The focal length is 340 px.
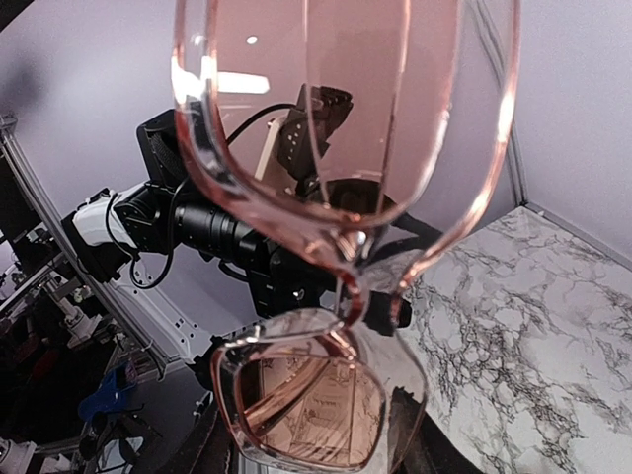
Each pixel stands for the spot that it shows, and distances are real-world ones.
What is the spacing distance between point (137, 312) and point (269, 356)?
0.81 metres

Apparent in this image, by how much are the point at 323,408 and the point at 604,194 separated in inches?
27.12

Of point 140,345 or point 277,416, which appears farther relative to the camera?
point 140,345

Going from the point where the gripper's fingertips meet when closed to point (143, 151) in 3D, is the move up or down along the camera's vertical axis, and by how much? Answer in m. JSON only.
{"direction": "up", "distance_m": 0.119}

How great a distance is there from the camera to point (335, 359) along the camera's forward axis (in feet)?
0.21

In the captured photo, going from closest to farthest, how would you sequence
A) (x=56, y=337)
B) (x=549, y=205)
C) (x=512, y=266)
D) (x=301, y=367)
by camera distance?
(x=301, y=367)
(x=512, y=266)
(x=549, y=205)
(x=56, y=337)

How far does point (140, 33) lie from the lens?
528 mm

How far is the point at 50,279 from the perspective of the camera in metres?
0.78

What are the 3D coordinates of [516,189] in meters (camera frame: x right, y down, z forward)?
(0.528, -0.114, 0.747)

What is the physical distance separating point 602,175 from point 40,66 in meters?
1.14

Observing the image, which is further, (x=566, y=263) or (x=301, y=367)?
(x=566, y=263)

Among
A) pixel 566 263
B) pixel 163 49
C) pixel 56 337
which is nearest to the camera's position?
pixel 566 263

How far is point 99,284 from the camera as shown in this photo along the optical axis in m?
0.70

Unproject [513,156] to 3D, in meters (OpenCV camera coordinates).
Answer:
(0.495, -0.188, 0.708)

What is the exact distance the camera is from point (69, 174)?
61.6cm

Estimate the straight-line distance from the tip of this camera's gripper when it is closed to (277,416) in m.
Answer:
0.03

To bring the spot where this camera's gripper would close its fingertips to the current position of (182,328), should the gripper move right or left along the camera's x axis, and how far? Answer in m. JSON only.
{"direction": "left", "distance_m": 0.205}

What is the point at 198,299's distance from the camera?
2.624 feet

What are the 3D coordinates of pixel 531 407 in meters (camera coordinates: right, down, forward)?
(0.301, 0.232, 0.349)

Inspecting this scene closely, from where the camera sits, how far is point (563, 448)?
0.28 meters

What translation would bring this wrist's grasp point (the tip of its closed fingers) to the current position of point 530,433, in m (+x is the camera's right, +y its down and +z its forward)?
(0.284, 0.203, 0.227)

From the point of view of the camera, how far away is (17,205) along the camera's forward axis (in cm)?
66.4

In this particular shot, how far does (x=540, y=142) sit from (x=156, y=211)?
738 mm

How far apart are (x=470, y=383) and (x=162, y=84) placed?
0.75 m

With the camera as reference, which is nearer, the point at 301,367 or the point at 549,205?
the point at 301,367

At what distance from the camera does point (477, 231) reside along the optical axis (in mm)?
729

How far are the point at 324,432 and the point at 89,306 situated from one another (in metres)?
1.48
